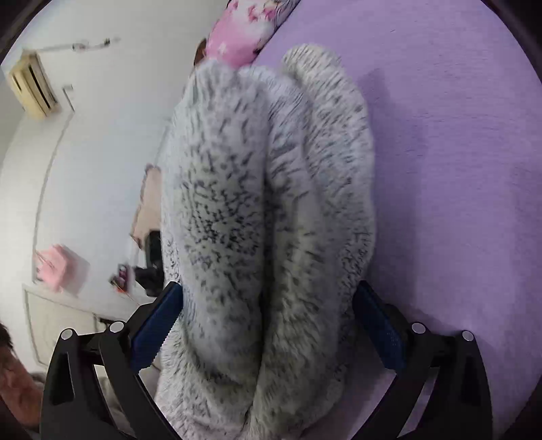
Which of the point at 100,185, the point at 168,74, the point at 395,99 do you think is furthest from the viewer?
the point at 100,185

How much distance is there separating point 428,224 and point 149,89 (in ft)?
6.070

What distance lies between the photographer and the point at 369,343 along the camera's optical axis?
9.1cm

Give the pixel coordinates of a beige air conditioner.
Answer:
[32,86]

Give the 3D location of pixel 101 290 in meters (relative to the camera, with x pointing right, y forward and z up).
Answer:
(-1.392, 1.256, -0.539)

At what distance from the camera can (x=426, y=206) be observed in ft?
0.239

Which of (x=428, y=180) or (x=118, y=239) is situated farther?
(x=118, y=239)

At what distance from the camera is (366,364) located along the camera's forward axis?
8.7cm

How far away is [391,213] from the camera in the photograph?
0.298ft

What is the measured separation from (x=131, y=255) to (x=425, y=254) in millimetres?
1767

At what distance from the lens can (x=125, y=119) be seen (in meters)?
1.284

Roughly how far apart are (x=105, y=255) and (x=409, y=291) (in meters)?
1.847

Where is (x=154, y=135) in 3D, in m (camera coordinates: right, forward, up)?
(-0.970, 1.451, 0.774)

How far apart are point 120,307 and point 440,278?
1.942 meters

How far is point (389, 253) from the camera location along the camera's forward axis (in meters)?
0.090

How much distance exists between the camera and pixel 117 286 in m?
1.320

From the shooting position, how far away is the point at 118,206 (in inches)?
52.69

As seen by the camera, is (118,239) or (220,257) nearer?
(220,257)
